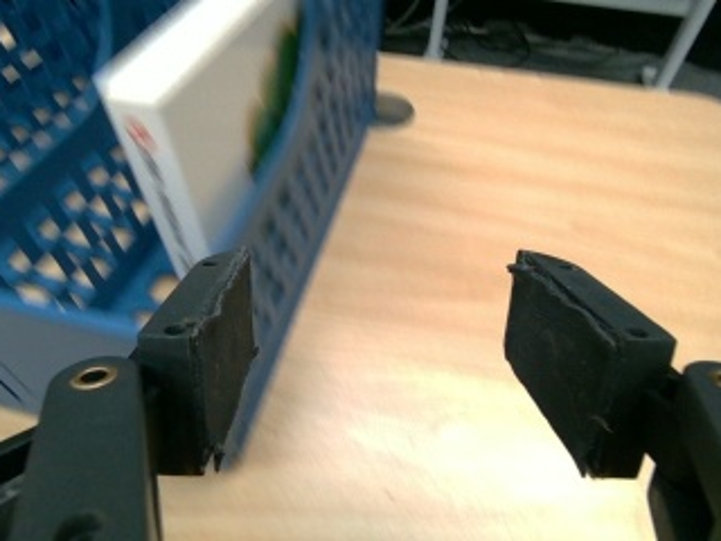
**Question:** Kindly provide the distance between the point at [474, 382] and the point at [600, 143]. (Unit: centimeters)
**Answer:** roughly 21.2 centimetres

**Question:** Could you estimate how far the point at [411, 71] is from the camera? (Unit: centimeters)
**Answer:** roughly 39.2 centimetres

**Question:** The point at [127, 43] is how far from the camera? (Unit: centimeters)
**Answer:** roughly 20.1 centimetres

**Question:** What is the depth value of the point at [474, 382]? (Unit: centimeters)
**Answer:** roughly 21.3 centimetres

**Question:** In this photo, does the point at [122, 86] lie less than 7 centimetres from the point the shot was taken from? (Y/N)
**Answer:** N

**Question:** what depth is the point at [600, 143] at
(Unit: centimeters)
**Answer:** roughly 33.3 centimetres

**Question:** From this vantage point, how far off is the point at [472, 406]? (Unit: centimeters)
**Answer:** roughly 20.5 centimetres

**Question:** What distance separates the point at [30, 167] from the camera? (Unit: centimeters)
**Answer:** roughly 16.6 centimetres

